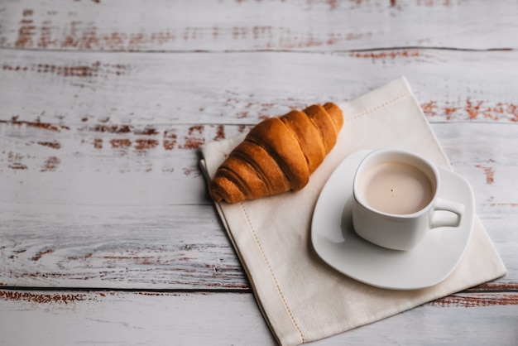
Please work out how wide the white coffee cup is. 8.6 cm
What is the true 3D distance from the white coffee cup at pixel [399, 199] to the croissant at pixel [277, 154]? 12.3 cm
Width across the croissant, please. 7.2 cm
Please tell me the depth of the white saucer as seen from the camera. 81.7 cm
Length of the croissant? 14.3 cm
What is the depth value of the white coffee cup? 79.7 cm
